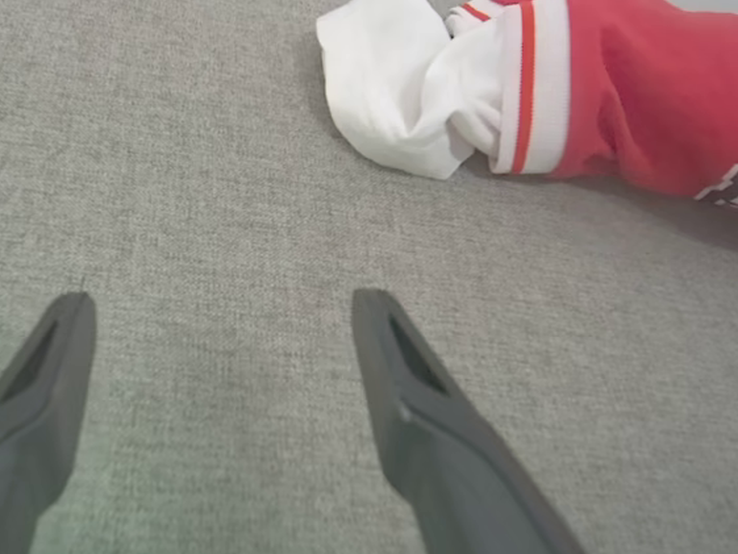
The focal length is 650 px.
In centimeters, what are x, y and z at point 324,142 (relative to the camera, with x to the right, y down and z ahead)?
(-1.4, -4.2, 20.0)

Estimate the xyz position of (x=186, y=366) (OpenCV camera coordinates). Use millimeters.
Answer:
(-41, 20, 143)

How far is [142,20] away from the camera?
20.7 centimetres

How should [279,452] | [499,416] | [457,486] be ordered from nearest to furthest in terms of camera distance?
[457,486] → [279,452] → [499,416]

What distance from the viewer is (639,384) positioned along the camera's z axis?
0.636ft

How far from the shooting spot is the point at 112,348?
0.454 ft

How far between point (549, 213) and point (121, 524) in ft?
0.519

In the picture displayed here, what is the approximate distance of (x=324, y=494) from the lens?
0.467ft

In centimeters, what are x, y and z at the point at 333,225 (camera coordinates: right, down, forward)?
(-1.0, -1.4, 18.1)

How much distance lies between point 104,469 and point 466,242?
118 mm

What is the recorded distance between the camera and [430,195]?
0.204 m

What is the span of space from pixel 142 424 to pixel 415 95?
4.87 inches

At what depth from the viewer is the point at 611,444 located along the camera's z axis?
7.06 inches

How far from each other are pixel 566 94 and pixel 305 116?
7.6cm

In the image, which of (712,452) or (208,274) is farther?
(712,452)

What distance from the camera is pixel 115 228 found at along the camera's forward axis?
0.505ft

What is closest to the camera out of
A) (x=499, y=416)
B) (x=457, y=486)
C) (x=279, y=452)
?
(x=457, y=486)

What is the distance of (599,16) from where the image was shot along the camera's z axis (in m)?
0.192

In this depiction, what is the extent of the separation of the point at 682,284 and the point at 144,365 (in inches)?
6.70

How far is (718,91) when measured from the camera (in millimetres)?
201

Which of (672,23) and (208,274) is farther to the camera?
(672,23)

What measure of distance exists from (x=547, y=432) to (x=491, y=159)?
85 millimetres

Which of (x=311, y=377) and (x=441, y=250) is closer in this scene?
(x=311, y=377)
